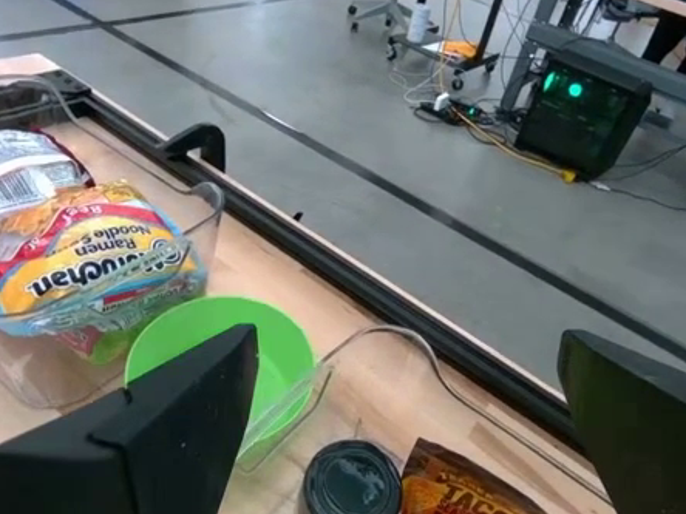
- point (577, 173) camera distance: 2.6m
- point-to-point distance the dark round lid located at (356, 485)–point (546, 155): 2.8m
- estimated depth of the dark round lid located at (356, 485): 0.2m
